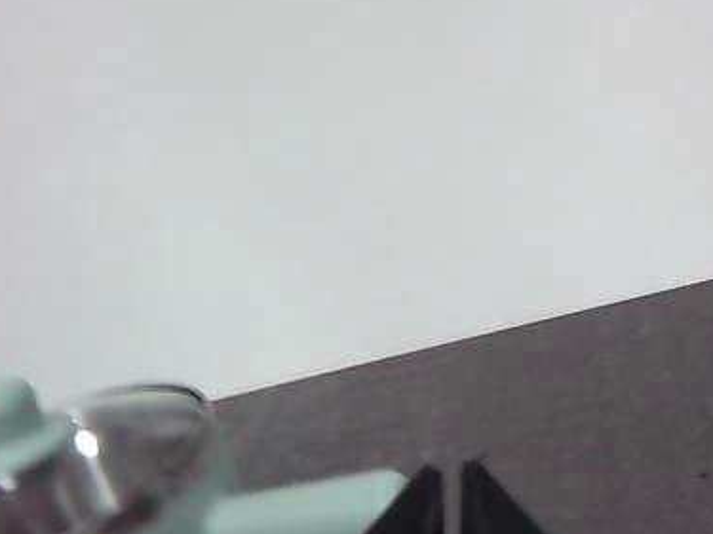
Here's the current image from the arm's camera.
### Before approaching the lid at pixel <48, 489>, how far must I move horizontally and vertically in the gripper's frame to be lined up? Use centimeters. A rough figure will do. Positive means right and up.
-16, -13

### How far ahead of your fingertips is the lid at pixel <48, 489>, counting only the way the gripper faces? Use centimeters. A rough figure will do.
19

